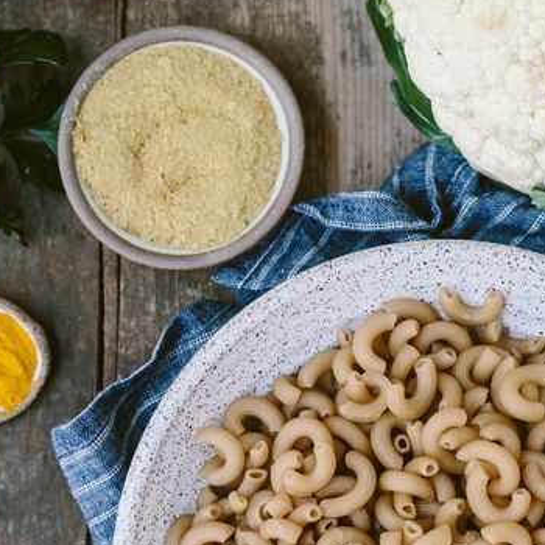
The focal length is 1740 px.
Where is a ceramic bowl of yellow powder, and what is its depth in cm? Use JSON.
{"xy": [181, 148], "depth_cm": 70.9}
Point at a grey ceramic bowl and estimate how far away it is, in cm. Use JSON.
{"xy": [284, 173], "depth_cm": 71.3}
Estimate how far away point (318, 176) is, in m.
0.74
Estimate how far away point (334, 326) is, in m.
0.70
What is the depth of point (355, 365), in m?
0.69
